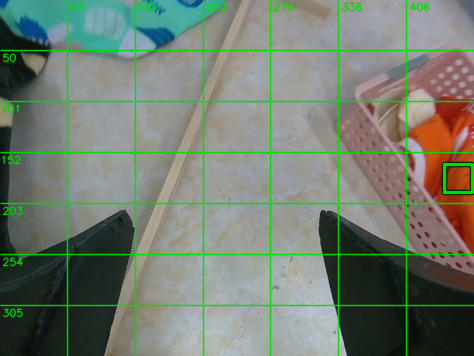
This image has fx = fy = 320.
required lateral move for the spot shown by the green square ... right
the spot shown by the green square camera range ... 39.8 cm
